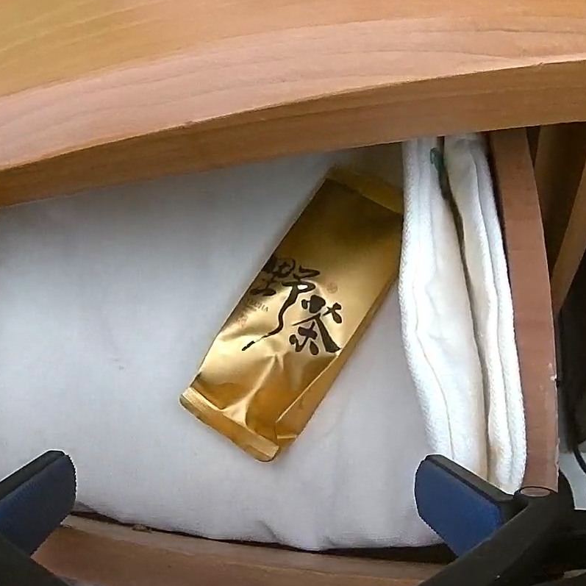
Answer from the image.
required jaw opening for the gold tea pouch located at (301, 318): 5.5 centimetres
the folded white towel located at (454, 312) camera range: 17.7 centimetres
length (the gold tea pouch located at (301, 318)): 13.9 centimetres
